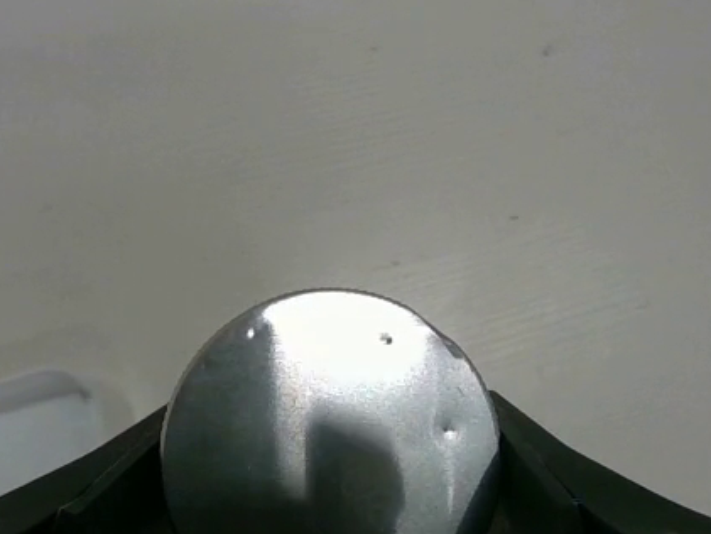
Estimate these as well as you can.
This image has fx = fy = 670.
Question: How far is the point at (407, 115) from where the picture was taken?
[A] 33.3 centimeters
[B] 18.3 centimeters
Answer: [A] 33.3 centimeters

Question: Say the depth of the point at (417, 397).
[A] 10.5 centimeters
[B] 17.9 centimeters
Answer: [A] 10.5 centimeters

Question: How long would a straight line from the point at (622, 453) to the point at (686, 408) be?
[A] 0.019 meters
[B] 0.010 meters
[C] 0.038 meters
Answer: [C] 0.038 meters

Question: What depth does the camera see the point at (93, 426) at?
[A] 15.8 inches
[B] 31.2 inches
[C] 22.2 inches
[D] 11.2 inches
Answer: [D] 11.2 inches

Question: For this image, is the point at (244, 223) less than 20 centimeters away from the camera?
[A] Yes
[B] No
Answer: [B] No

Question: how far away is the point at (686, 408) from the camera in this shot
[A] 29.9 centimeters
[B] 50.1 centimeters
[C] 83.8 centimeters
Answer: [A] 29.9 centimeters

